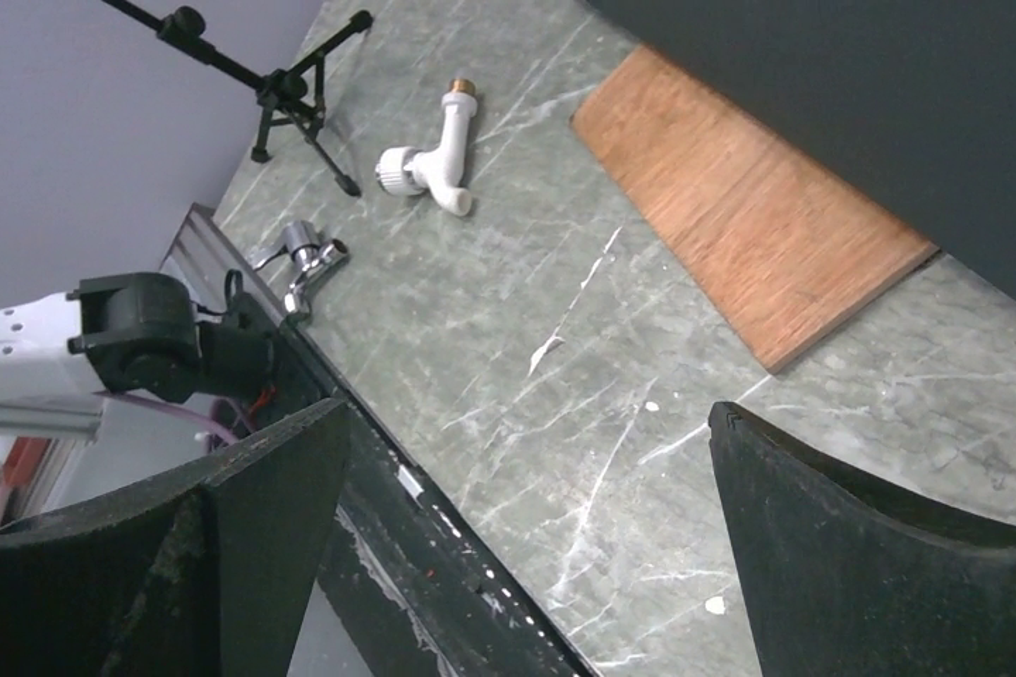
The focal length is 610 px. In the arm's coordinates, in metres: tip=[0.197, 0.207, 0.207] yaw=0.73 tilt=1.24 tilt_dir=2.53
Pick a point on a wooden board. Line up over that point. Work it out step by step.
Wooden board: pixel (790, 247)
Going straight down, the gripper lands at: (762, 471)
Offset right in the picture ≈ 0.030 m
Offset up in the picture ≈ 0.109 m
Picture right, in the arm's axes = (cos(yaw), sin(yaw)) = (cos(0.73), sin(0.73)) = (0.745, 0.667)
Picture up, in the arm's axes = (-sin(yaw), cos(yaw)) = (-0.667, 0.745)
Move = offset right × picture right + offset up × picture up = 0.030 × (0.745, 0.667) + 0.109 × (-0.667, 0.745) = (-0.050, 0.101) m
New position = tip + move = (0.197, 0.207) + (-0.050, 0.101) = (0.147, 0.308) m
Distance to move = √((-0.050)² + 0.101²) = 0.113 m
Already lined up (within 0.02 m)? 0.113 ≥ 0.02, so no
